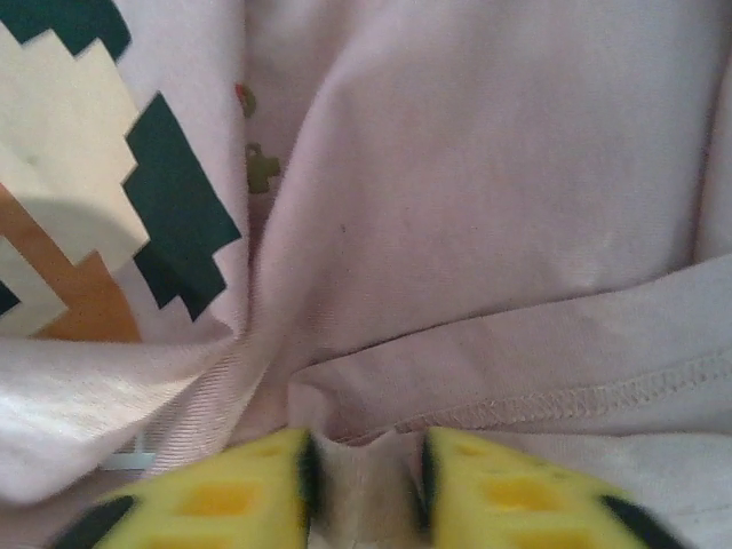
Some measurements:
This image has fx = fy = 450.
Prompt: How far does the camera sit from the surface at 365,299, in centimetres? Leave out the unit.
Response: 9.9

Prompt: Is the surface at 325,367 less than 5 centimeters out from the lens?
Response: no

Prompt: What is the distance between the surface at 334,452 and the surface at 325,367, measured point to point, in centimetres? Leave out the unit.
Response: 2.0

Prompt: Not the pixel distance, the real one: how far is the surface at 287,211 from the surface at 325,412, in centimetres? Leave out the unit.
Response: 4.1

Prompt: Estimate how far from the lens the surface at 334,452 is. Use centimetres. Leave out the unit.
Response: 8.3

Prompt: What is the distance between the camera and the surface at 71,293, in centimetres? Leave out the unit.
Response: 9.6

Prompt: From where this photo was taken, how far away is the surface at 544,96, in centimetres? Leave out the unit.
Response: 9.4

